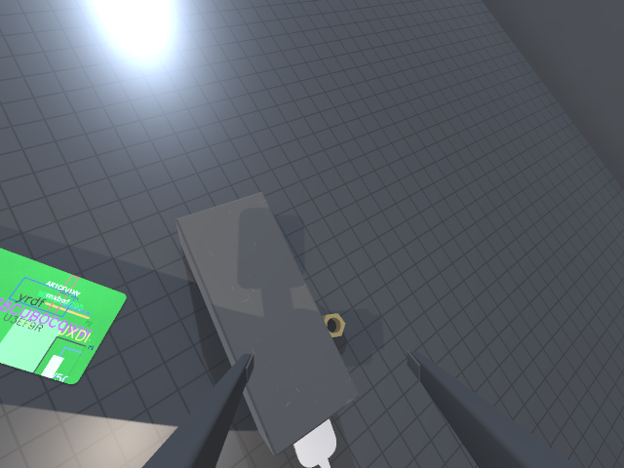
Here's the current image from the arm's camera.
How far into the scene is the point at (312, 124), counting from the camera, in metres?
0.287 metres
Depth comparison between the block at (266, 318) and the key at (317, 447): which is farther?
the key
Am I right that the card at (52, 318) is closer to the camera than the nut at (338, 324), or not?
yes
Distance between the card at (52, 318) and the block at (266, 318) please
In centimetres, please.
12.6 centimetres
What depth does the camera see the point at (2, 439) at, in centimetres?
15.9 centimetres
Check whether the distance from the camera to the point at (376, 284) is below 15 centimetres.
no
